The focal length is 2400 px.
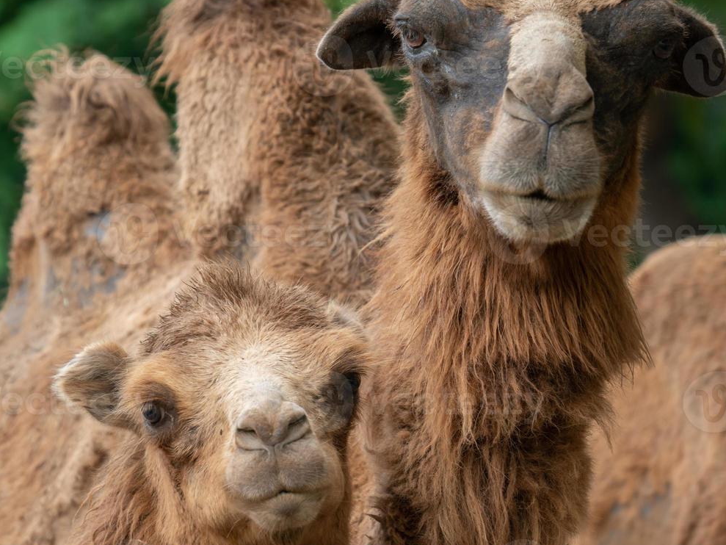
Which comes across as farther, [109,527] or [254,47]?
[254,47]

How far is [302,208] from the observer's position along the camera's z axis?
8.98 meters

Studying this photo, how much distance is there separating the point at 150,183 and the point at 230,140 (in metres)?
1.33

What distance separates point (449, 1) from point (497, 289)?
86cm

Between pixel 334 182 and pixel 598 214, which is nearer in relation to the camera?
pixel 598 214

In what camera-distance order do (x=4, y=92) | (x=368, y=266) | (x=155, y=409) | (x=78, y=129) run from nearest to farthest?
(x=155, y=409) < (x=368, y=266) < (x=78, y=129) < (x=4, y=92)

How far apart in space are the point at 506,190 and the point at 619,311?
1.05 m

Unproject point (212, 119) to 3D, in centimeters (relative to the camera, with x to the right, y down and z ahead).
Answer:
(-61, -62, 975)

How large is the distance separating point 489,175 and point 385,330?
121cm

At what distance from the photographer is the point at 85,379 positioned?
6.94 metres

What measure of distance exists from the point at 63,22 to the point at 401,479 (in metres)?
13.4

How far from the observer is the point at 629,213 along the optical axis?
24.5 feet

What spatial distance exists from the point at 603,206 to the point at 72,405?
1.69 metres

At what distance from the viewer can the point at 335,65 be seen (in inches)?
321

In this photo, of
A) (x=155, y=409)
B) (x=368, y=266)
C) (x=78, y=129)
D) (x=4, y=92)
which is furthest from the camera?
(x=4, y=92)

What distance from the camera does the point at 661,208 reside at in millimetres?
24467

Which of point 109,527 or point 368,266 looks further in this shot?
point 368,266

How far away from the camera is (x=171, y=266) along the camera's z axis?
10.1 m

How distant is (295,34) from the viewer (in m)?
9.78

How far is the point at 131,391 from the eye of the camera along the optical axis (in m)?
6.56

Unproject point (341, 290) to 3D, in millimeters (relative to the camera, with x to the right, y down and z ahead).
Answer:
(-76, 64, 8595)

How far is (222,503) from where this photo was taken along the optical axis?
20.0 feet

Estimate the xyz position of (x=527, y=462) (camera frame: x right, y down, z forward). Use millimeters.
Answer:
(481, 555, 7017)
